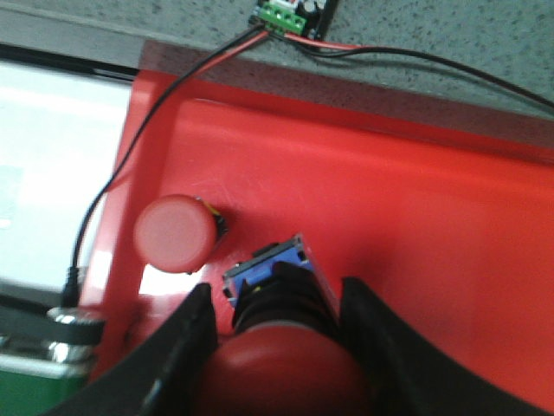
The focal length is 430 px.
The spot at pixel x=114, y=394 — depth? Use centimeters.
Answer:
Somewhere near 6.7 cm.
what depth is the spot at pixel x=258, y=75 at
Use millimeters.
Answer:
I'd say 213 mm.
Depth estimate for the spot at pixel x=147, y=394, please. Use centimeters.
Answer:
6.7 cm.
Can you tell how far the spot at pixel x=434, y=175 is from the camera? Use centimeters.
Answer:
About 29.4 cm from the camera.
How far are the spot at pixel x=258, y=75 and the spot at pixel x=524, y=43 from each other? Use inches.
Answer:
They're about 5.1 in apart.
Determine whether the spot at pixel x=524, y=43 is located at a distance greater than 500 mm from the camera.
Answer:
No
